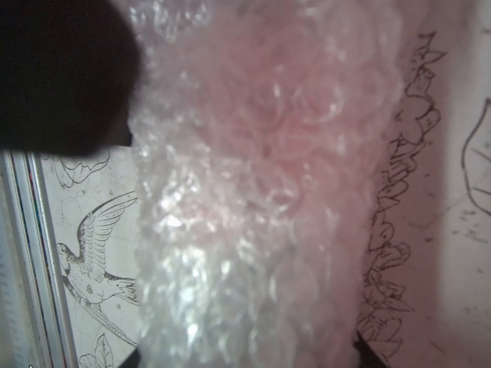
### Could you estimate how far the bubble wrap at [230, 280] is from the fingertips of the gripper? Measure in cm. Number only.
4.7

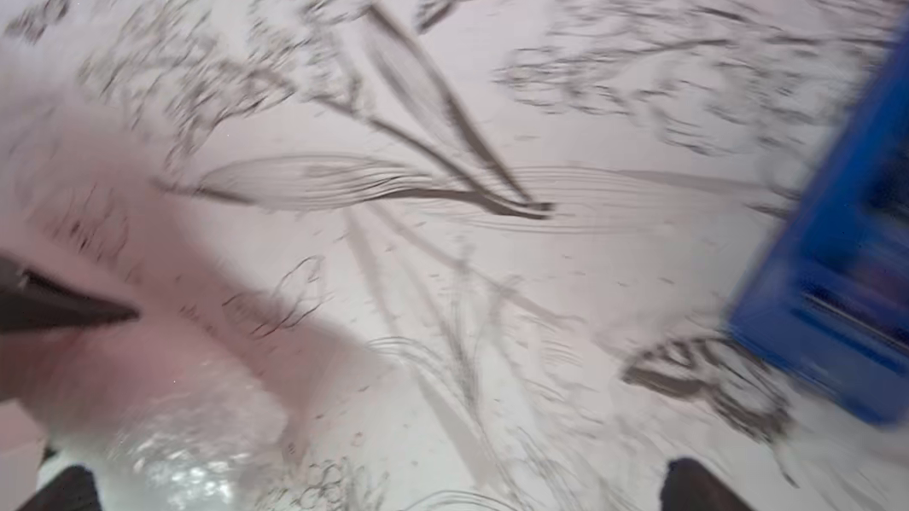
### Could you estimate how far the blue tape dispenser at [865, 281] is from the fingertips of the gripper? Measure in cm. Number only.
19.1

